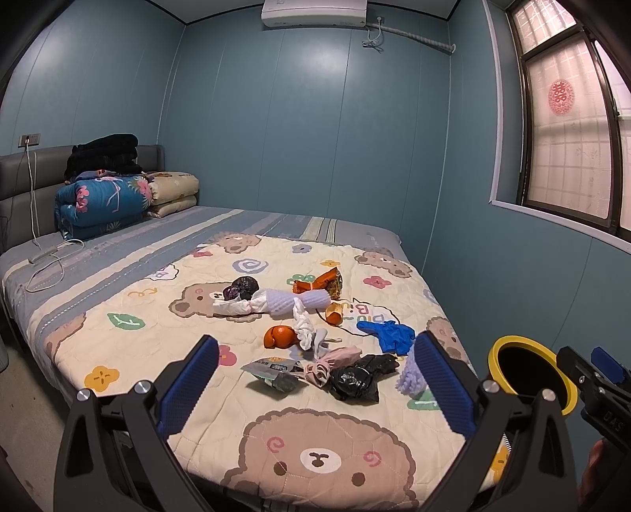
Measured in 3D, the distance from point (168, 181) to point (107, 286) is 1306 mm.
Point (400, 86) appears at a camera distance of 1443 mm.
From the viewpoint of this photo, point (168, 181) is 1546 mm away.
